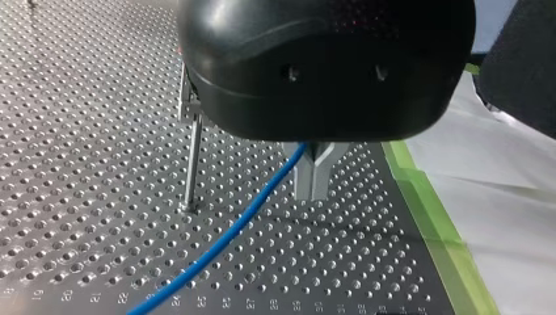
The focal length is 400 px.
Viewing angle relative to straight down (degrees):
53
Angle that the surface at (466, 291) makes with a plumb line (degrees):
90
